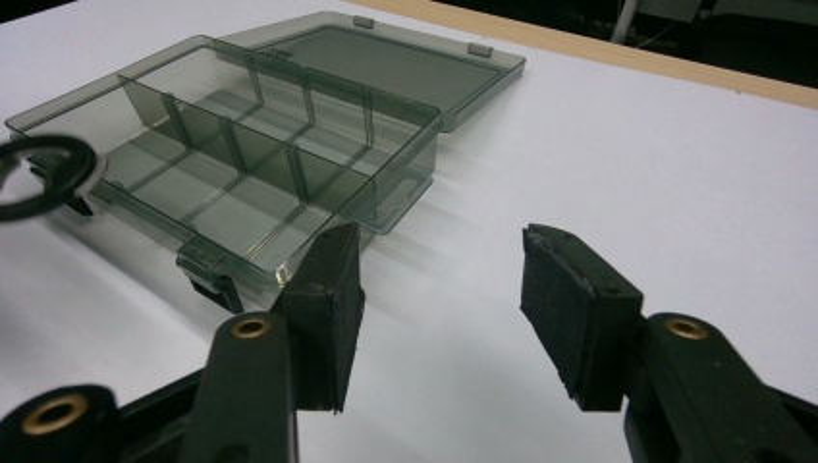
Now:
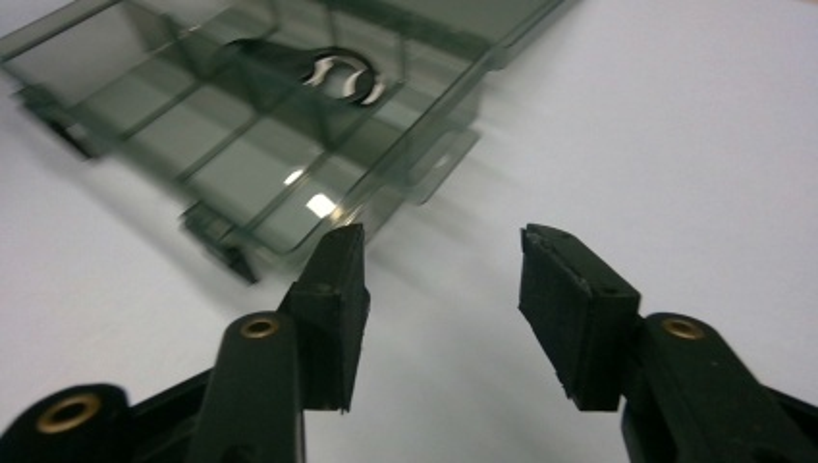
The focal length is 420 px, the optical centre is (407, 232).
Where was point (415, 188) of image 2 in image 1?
[381, 222]
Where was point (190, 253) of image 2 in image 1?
[179, 291]
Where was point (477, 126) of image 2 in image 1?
[430, 176]
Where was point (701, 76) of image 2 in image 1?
[615, 135]
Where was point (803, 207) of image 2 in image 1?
[702, 233]
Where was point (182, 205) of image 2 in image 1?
[173, 251]
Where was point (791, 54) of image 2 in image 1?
[683, 119]
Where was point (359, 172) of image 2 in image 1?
[329, 215]
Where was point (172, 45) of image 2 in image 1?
[170, 118]
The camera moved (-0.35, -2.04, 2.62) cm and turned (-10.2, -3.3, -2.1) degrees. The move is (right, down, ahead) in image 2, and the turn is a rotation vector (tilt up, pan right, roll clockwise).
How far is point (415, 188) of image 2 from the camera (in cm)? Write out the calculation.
In image 1: (381, 222)
Lens distortion: small
Corrected for the turn = (381, 222) rotated by (10.2, 3.3, 2.1) degrees = (407, 146)
Disparity in y = 146 - 188 = -42 px
Pixels from centre = 146 - 232 = -86 px
Depth = (focal length · move down - pixels from centre · move ahead) / disparity = (420 · (-2.04) - (-86) · 2.62) / (-42) = (-856.8 - (-225.32)) / (-42) = -631.48 / (-42) = 15.0 cm
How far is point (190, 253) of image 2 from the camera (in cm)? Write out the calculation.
In image 1: (179, 291)
Lens distortion: small
Corrected for the turn = (179, 291) rotated by (10.2, 3.3, 2.1) degrees = (210, 208)
Disparity in y = 208 - 253 = -45 px
Pixels from centre = 208 - 232 = -24 px
Depth = (focal length · move down - pixels from centre · move ahead) / disparity = (420 · (-2.04) - (-24) · 2.62) / (-45) = (-856.8 - (-62.88)) / (-45) = -793.92 / (-45) = 17.6 cm
